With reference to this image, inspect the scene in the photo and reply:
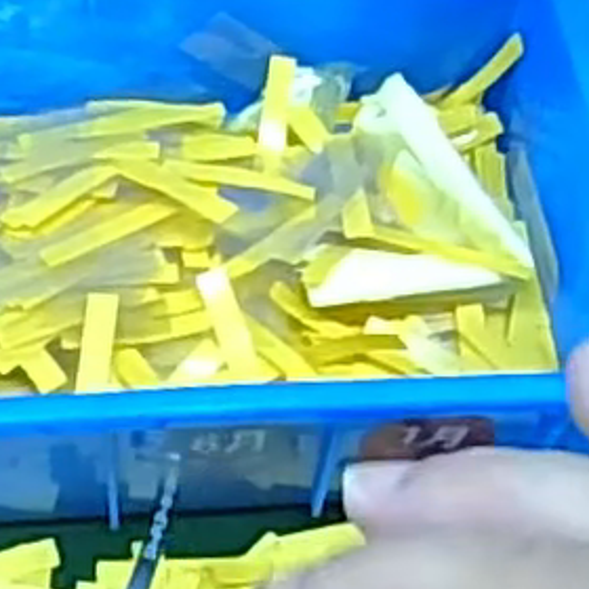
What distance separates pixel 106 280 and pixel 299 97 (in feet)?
0.264

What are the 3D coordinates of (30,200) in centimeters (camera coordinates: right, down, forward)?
(-6.6, -2.3, 33.4)

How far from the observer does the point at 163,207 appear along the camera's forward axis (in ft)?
1.117

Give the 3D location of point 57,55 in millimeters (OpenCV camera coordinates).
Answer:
(-65, -66, 369)

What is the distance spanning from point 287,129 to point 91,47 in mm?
58

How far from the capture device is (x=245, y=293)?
33.2cm

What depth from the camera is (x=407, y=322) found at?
1.107ft

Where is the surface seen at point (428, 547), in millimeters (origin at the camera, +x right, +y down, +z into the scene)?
(16, 31, 170)

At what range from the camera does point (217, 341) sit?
0.322 m

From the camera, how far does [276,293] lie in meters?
0.331

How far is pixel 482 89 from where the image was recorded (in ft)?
1.221

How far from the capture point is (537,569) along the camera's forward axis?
161mm

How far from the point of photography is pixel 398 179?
1.145 ft

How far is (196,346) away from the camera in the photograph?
12.71 inches

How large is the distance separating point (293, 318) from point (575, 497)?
0.160 metres
